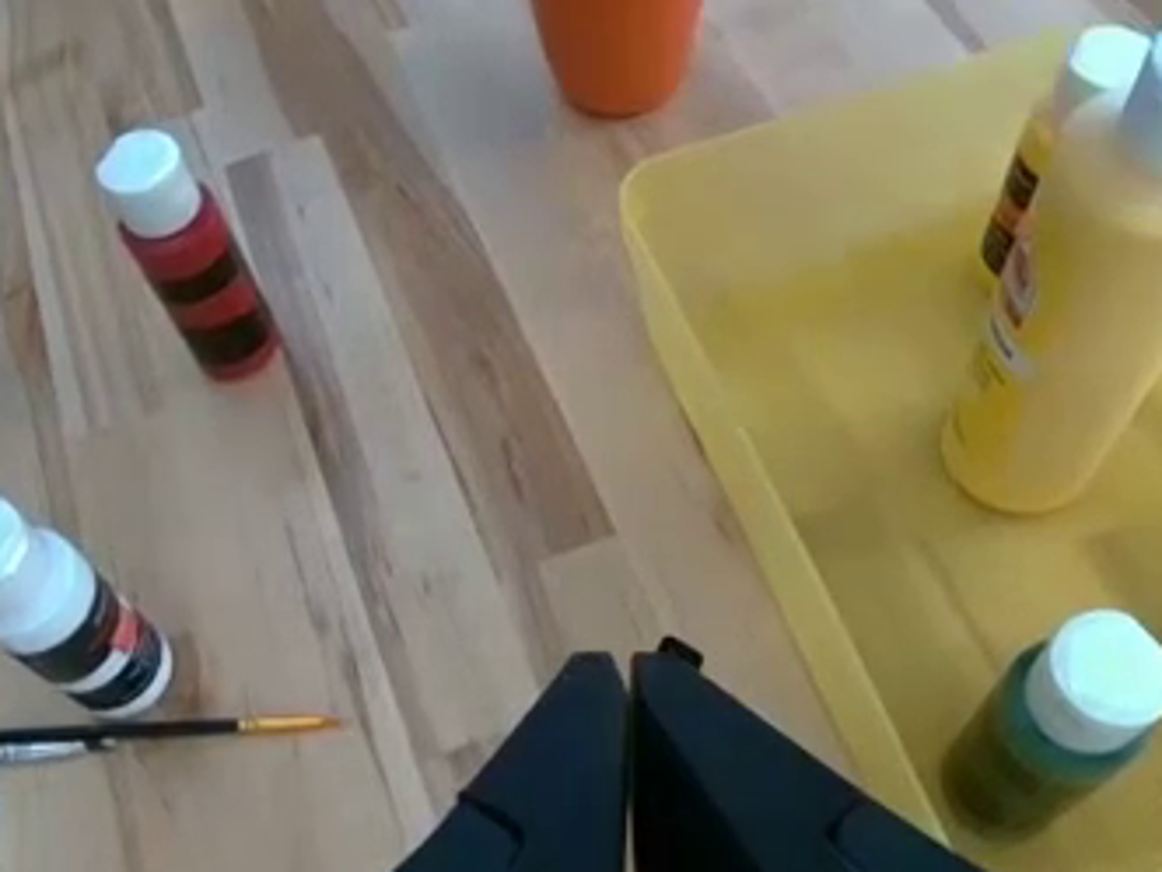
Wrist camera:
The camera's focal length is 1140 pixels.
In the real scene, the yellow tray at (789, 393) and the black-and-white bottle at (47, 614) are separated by 25.3 cm, point to point.
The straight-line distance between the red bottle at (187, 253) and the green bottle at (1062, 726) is 29.2 cm.
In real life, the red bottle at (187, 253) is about 9.8 cm long.
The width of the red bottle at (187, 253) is 3.3 cm.
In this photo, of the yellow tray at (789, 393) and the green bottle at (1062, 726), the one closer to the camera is the green bottle.
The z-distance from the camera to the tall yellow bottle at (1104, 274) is 27.1 cm.
